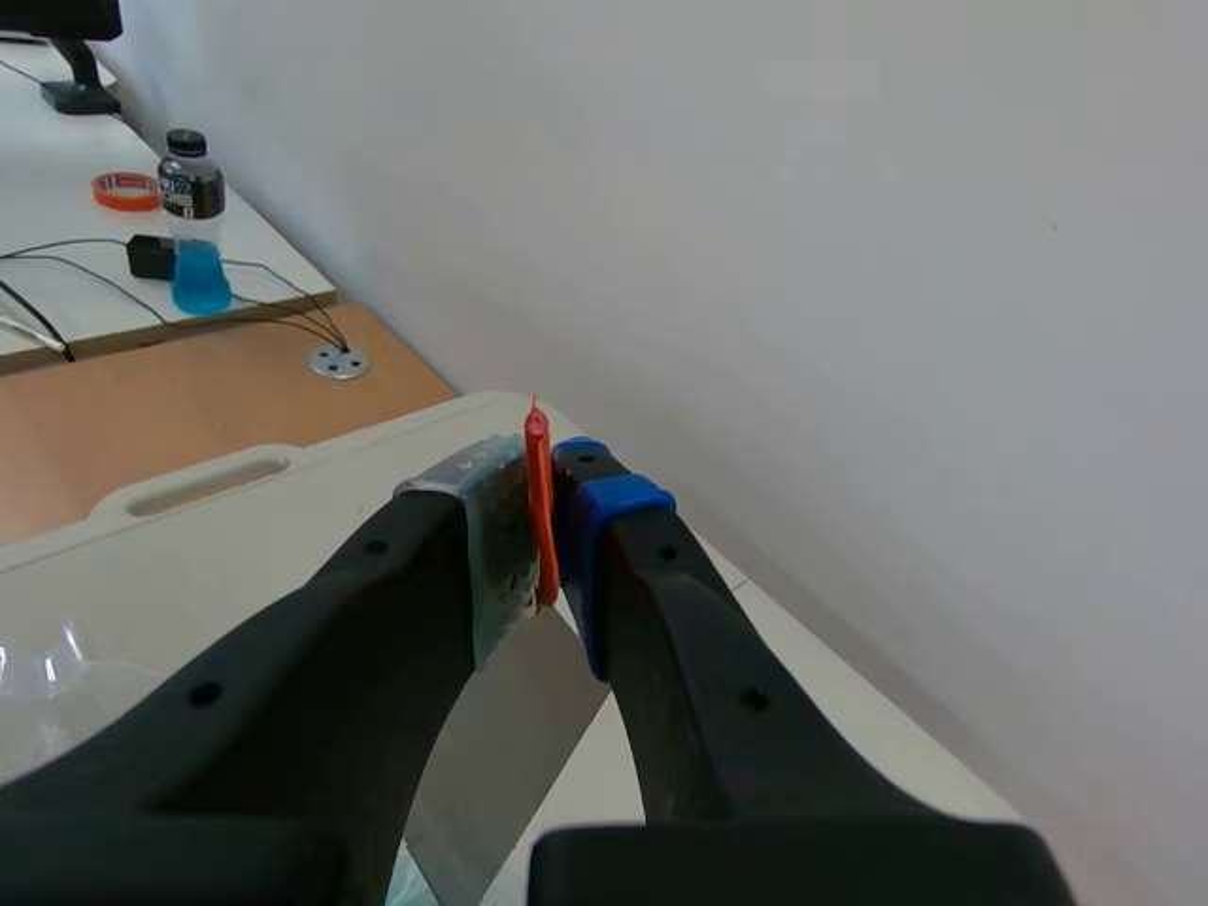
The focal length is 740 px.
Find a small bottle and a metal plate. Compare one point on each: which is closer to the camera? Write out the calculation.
Small bottle: at (191, 184), depth ≈ 83.3 cm
Metal plate: at (342, 367), depth ≈ 95.1 cm
Depths: 83.3 < 95.1
Closer: small bottle
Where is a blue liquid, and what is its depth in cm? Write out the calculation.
Location: (199, 282)
Edge pixels: (201, 240), (201, 314)
Size in the image = 314 - 240 = 74 px
Actual size ≈ 9.2 cm
Depth = focal length * actual size / size in the image = 740 * 9.2 / 74 = 92.0 cm
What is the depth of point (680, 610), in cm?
7.8
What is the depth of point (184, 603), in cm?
42.4
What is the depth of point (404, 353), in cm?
100.6
